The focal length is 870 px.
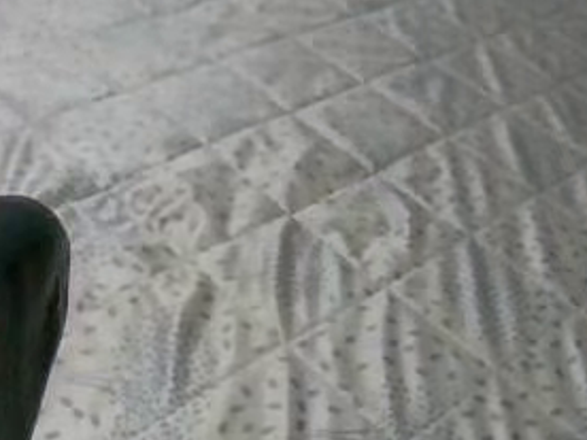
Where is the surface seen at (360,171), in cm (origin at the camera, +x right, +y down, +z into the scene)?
(5.3, -3.9, 69.7)

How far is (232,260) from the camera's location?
1.960 feet

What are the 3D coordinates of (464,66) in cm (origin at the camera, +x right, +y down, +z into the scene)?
(16.7, -15.1, 84.9)

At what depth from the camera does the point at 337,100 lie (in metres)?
0.77

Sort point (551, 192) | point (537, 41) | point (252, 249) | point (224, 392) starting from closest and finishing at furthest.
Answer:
point (224, 392) → point (252, 249) → point (551, 192) → point (537, 41)

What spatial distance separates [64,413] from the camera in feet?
1.60

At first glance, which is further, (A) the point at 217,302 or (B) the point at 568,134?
(B) the point at 568,134

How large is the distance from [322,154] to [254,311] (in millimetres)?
187

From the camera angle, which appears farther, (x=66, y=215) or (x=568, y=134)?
(x=568, y=134)

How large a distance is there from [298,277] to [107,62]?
289mm

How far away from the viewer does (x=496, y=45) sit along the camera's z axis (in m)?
0.90

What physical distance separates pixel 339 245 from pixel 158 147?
0.17 m

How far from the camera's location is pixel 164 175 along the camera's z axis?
65.3 cm

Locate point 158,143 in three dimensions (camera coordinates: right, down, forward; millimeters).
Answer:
(-108, -60, 680)

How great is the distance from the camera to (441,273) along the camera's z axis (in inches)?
24.54

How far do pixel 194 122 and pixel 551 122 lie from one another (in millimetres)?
337

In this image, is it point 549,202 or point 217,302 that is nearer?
point 217,302

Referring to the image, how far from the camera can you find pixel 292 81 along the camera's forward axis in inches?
30.55

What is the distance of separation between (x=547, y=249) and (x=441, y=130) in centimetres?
15.3

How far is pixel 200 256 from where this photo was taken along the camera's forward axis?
596 mm

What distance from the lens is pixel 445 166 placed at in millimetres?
720

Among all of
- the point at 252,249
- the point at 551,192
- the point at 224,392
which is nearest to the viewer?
the point at 224,392

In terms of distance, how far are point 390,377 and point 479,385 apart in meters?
0.06
